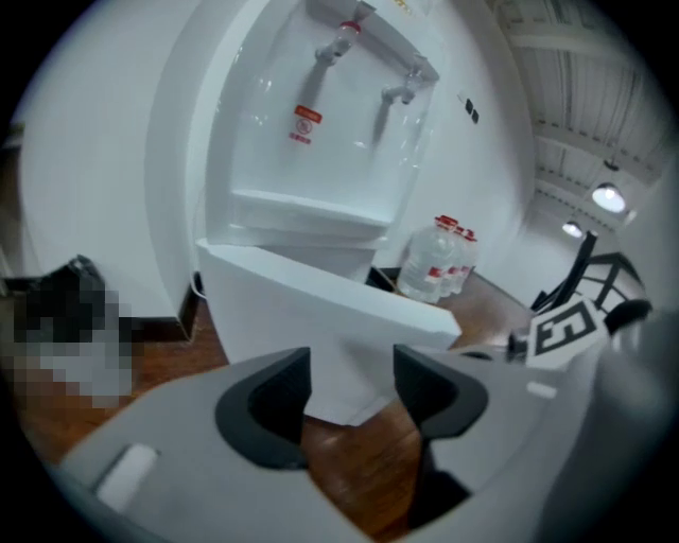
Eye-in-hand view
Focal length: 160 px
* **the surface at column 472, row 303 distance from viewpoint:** 1049 millimetres.
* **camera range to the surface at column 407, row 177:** 231 millimetres.
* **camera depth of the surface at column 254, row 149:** 128 millimetres.
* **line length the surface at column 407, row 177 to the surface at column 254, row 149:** 224 millimetres.
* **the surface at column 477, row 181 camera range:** 1001 millimetres.
